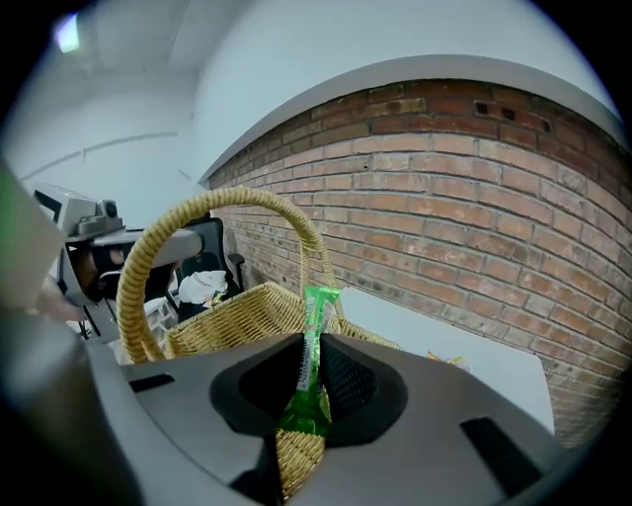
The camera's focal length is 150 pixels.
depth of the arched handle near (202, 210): 2.1 inches
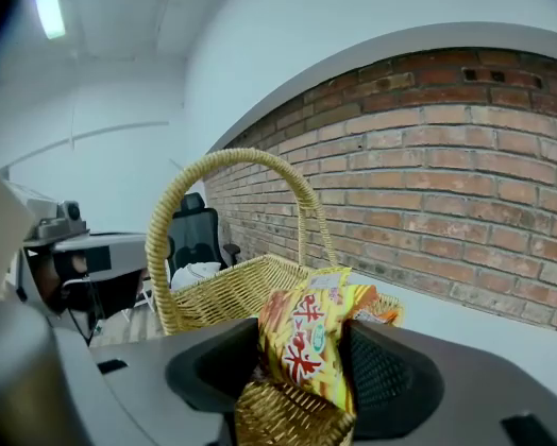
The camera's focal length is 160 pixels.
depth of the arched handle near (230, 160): 3.9 inches
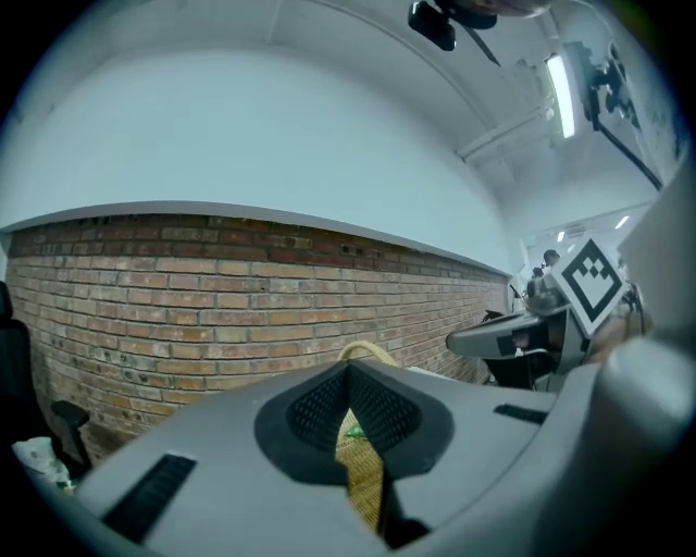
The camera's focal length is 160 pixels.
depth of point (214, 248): 19.2 inches
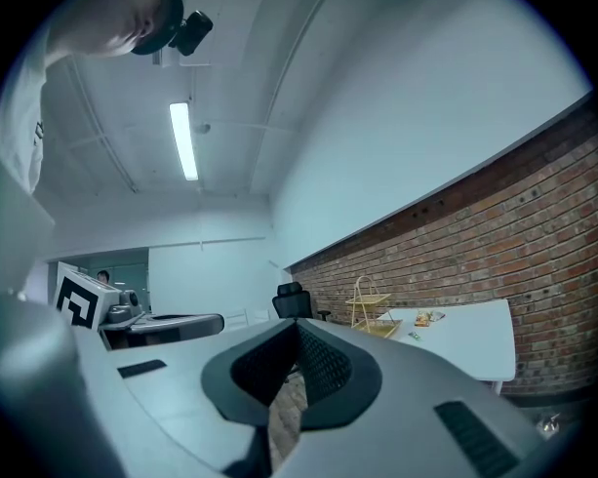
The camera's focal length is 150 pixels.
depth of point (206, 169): 85.4 inches
